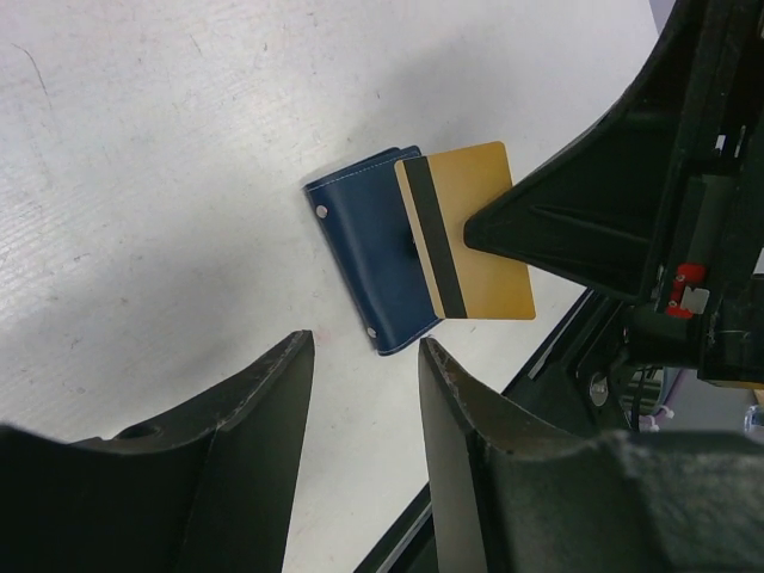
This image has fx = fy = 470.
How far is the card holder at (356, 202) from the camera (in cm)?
27.2
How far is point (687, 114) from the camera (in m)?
0.131
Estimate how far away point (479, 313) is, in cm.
23.1
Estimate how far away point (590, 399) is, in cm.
39.4
